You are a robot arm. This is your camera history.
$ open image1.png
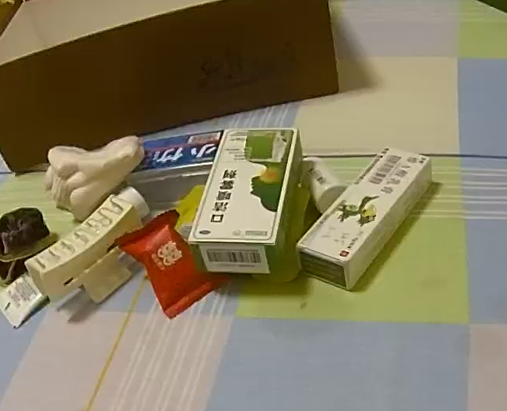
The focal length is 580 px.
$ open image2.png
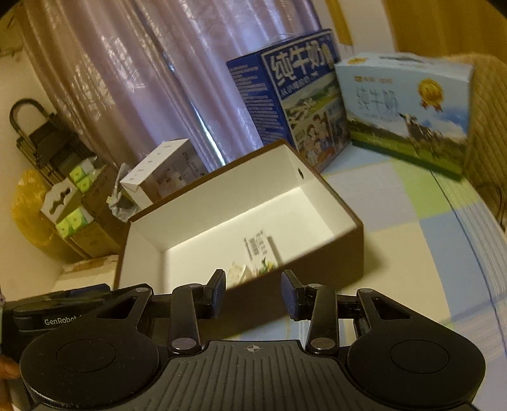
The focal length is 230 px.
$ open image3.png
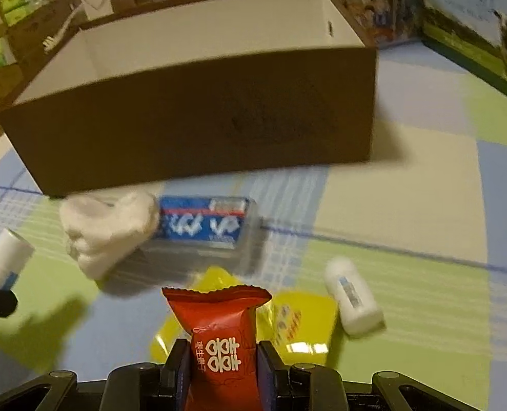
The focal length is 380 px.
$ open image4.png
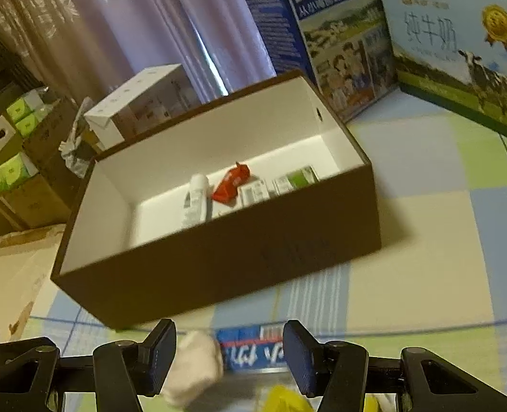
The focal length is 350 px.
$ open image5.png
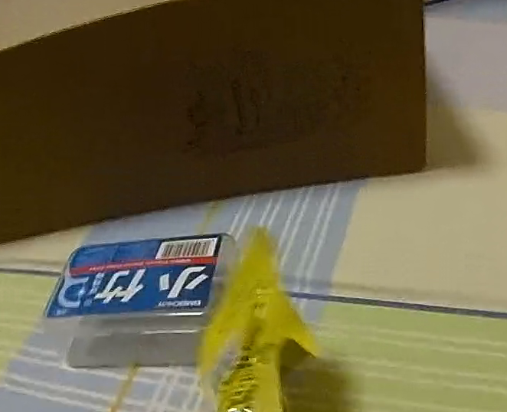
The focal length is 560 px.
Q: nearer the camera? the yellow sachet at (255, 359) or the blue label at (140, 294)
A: the yellow sachet
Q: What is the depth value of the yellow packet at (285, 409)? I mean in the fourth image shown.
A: ~26.6 centimeters
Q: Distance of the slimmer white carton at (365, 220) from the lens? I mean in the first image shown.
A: ~38.0 centimeters
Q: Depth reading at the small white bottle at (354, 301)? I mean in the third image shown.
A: ~22.3 centimeters
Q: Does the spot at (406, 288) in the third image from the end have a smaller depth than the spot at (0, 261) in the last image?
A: yes
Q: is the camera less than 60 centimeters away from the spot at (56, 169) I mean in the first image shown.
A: yes
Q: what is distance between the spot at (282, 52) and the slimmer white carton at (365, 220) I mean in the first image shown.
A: ~21.2 centimeters
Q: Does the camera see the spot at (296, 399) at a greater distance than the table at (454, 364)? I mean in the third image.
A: no
